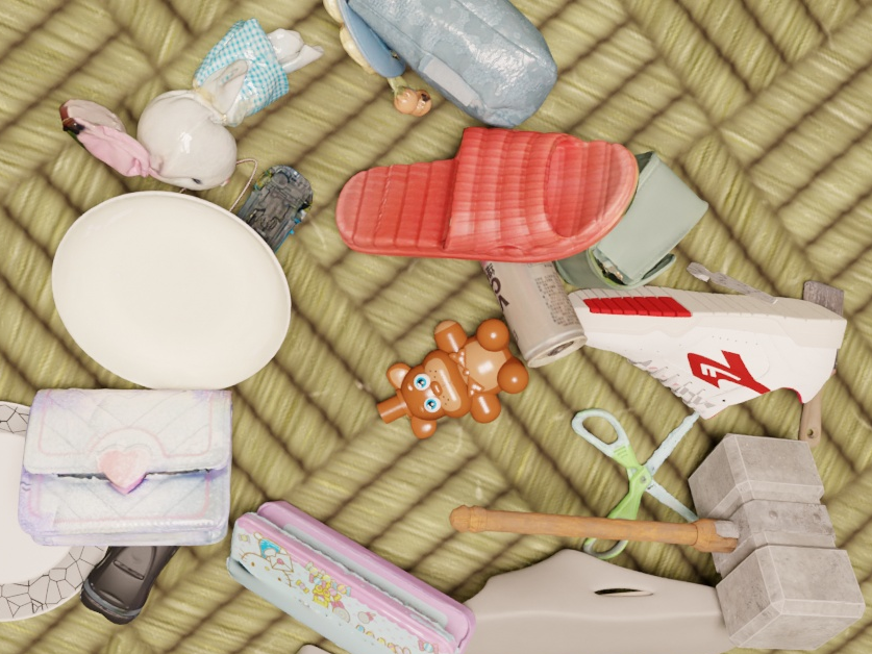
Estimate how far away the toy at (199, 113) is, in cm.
74.7
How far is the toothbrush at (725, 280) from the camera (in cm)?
75.3
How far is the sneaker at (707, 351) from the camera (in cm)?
81.6
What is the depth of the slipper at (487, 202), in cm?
72.7
